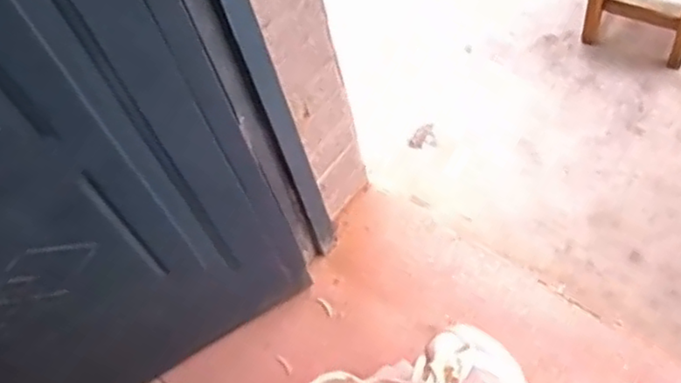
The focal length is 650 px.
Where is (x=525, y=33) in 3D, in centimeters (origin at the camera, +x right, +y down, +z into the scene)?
(45.9, -38.6, 154.5)

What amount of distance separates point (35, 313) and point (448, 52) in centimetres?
101.1

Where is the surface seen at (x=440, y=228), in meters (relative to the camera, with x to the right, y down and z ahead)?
(0.191, 0.069, 1.198)

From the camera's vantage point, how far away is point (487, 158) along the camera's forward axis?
1334mm

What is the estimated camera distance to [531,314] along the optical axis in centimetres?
104.9

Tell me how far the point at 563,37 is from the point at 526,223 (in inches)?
22.95

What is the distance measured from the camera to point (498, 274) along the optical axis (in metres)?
1.11

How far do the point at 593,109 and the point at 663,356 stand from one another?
592 millimetres

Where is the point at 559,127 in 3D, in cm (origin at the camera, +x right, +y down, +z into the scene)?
(47.8, -13.9, 136.0)

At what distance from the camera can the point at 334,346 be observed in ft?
3.61

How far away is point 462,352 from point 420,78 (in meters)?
0.83

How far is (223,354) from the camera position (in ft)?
3.70

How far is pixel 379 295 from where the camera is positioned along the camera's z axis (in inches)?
44.55

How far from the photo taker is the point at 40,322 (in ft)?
3.12

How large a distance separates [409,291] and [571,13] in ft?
2.94

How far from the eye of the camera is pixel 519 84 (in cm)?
145.8

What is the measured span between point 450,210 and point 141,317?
56.4cm

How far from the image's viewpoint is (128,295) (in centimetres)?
101.0
